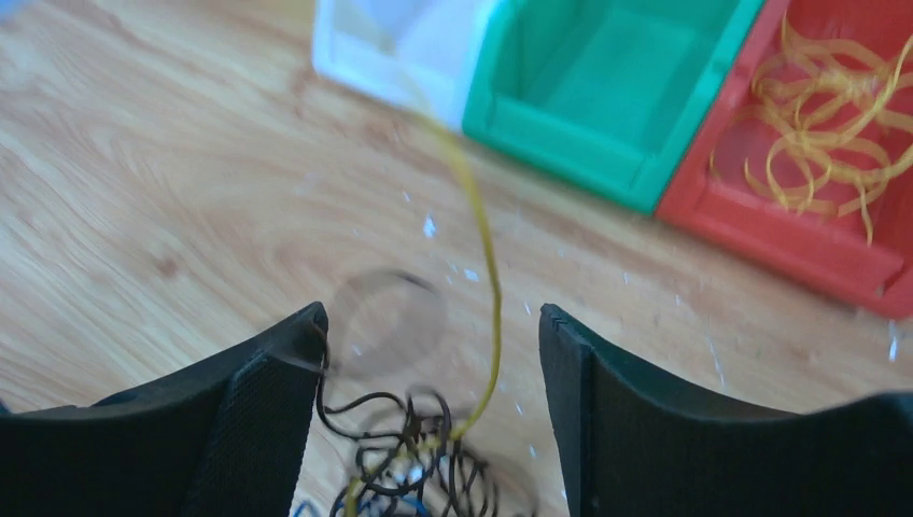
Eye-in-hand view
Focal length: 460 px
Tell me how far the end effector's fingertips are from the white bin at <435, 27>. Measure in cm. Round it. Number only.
29
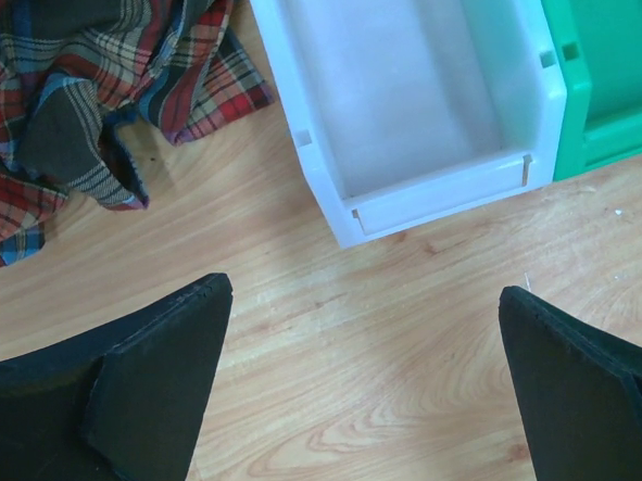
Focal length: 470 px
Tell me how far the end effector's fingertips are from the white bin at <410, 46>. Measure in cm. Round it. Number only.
18
